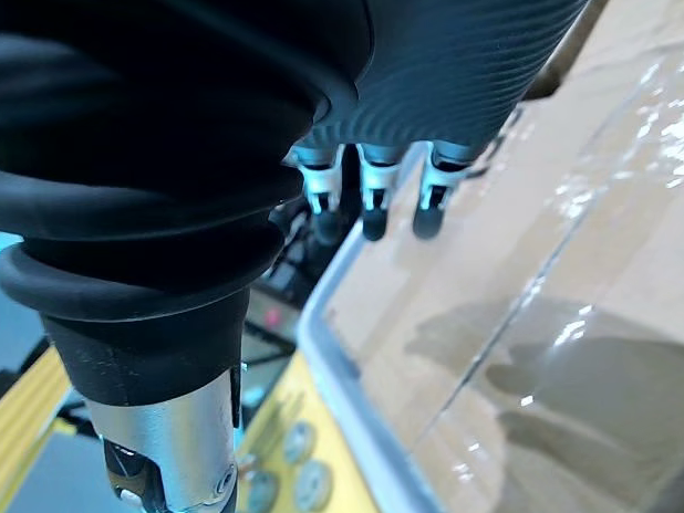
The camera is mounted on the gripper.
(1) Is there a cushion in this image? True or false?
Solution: False
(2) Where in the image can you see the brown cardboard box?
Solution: (607,326)
